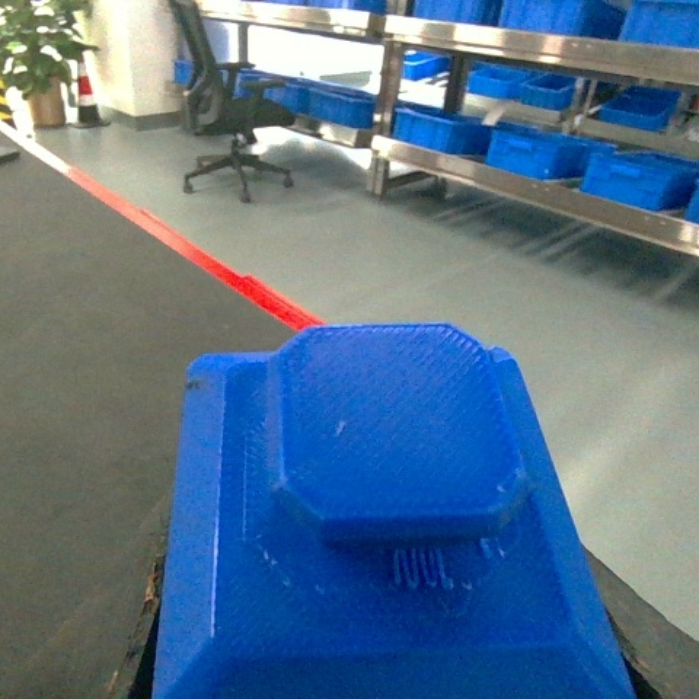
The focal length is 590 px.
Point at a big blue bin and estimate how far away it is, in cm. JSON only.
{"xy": [373, 545], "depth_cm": 6.2}
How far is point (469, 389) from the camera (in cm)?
7.0
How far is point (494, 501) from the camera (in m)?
0.060
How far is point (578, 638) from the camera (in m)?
0.061
